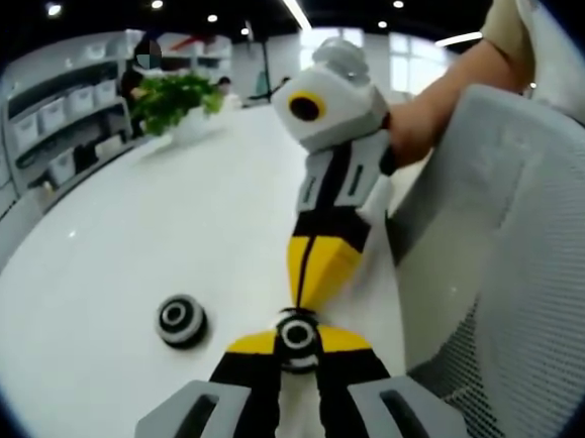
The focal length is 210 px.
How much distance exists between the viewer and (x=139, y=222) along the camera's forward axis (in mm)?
276

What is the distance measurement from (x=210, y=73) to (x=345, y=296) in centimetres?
424.4

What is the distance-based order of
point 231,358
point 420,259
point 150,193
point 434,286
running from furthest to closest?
point 150,193, point 420,259, point 434,286, point 231,358

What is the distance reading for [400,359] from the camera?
110 millimetres

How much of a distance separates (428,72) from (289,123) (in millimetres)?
5700

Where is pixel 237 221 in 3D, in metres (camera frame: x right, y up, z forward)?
(-0.066, -0.003, 0.255)

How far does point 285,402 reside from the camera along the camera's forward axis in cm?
9.6

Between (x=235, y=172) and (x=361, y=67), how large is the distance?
308mm

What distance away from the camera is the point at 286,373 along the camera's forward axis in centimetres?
11.2

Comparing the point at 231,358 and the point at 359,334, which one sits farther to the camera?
the point at 359,334

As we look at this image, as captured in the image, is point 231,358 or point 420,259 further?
point 420,259

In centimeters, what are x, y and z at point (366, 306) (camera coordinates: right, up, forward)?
(5.8, -6.7, 15.0)

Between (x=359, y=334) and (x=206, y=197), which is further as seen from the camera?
(x=206, y=197)

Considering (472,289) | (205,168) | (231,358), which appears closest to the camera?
(231,358)

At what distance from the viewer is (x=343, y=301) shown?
0.16 meters

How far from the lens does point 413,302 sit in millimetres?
173

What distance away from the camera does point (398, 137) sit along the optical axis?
0.527 ft

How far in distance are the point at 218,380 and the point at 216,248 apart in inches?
6.72

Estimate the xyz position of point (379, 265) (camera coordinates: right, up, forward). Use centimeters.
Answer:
(8.0, -4.2, 18.2)

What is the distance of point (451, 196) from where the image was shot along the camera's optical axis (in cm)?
16.3

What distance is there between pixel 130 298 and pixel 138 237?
0.364 feet

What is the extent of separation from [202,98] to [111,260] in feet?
2.02

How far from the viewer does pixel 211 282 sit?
18.0 cm
